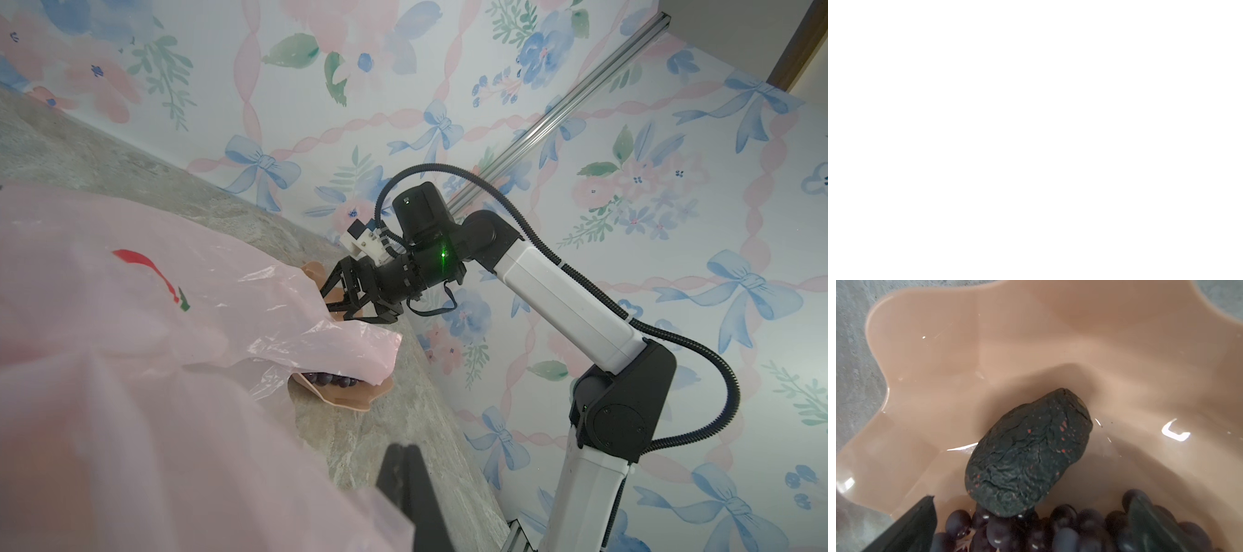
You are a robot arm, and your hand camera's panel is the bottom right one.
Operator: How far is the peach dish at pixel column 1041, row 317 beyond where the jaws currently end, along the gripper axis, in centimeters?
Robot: Roughly 4.6cm.
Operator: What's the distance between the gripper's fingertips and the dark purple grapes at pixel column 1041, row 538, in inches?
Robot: That's about 2.0in.
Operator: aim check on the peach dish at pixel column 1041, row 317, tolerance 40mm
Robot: no
